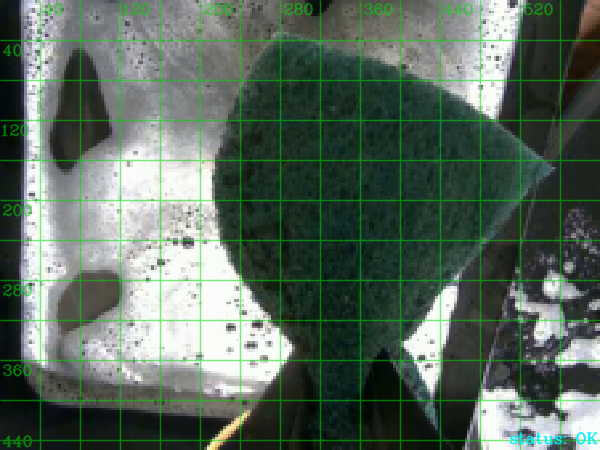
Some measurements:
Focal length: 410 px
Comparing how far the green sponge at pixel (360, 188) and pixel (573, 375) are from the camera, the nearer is the green sponge at pixel (360, 188).
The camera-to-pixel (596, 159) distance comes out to 6 inches.
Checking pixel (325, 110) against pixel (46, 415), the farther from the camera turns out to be pixel (46, 415).
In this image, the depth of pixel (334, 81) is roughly 3 inches.
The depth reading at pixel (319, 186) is 3 inches.
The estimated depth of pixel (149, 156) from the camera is 6 inches.
